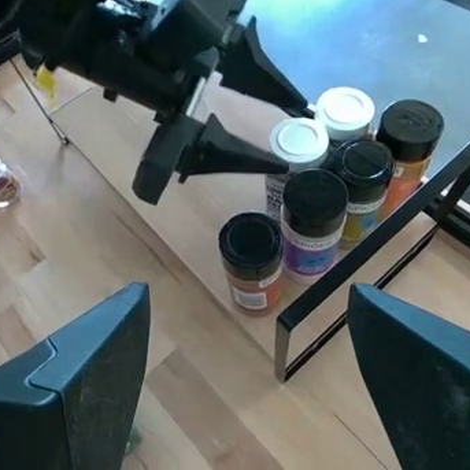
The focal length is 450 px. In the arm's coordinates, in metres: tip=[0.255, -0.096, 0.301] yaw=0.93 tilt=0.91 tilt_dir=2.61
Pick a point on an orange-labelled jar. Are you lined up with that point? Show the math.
Orange-labelled jar: pixel (251, 239)
Where the gripper would land if lowered straight down: (273, 435)
Offset right in the image: about -0.006 m
Offset up in the image: about 0.109 m
Image right, in the arm's axes = (cos(yaw), sin(yaw)) = (cos(0.93), sin(0.93)) = (0.598, 0.802)
Image up, in the arm's axes = (-sin(yaw), cos(yaw)) = (-0.802, 0.598)
Move = offset right * image right + offset up * image up = -0.006 * (0.598, 0.802) + 0.109 * (-0.802, 0.598) = (-0.091, 0.060) m
Goal = tip + move = (0.255, -0.096) + (-0.091, 0.060) = (0.164, -0.036) m
Distance to move = sqrt((-0.091)^2 + 0.060^2) = 0.109 m
Lined up (within 0.02 m)? 0.109 >= 0.02, so no
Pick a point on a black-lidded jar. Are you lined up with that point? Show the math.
Black-lidded jar: pixel (361, 161)
Where the gripper would land if lowered straight down: (273, 435)
Offset right in the image: about 0.077 m
Offset up in the image: about 0.167 m
Image right, in the arm's axes = (cos(yaw), sin(yaw)) = (cos(0.93), sin(0.93)) = (0.598, 0.802)
Image up, in the arm's axes = (-sin(yaw), cos(yaw)) = (-0.802, 0.598)
Move = offset right * image right + offset up * image up = 0.077 * (0.598, 0.802) + 0.167 * (-0.802, 0.598) = (-0.088, 0.162) m
Goal = tip + move = (0.255, -0.096) + (-0.088, 0.162) = (0.167, 0.066) m
Distance to move = sqrt((-0.088)^2 + 0.162^2) = 0.184 m
Lined up (within 0.02 m)? 0.184 >= 0.02, so no
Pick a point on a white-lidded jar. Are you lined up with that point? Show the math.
White-lidded jar: pixel (345, 106)
Where the gripper would land if lowered straight down: (273, 435)
Offset right in the image: about 0.073 m
Offset up in the image: about 0.219 m
Image right, in the arm's axes = (cos(yaw), sin(yaw)) = (cos(0.93), sin(0.93)) = (0.598, 0.802)
Image up, in the arm's axes = (-sin(yaw), cos(yaw)) = (-0.802, 0.598)
Move = offset right * image right + offset up * image up = 0.073 * (0.598, 0.802) + 0.219 * (-0.802, 0.598) = (-0.132, 0.190) m
Goal = tip + move = (0.255, -0.096) + (-0.132, 0.190) = (0.123, 0.094) m
Distance to move = sqrt((-0.132)^2 + 0.190^2) = 0.231 m
Lined up (within 0.02 m)? 0.231 >= 0.02, so no
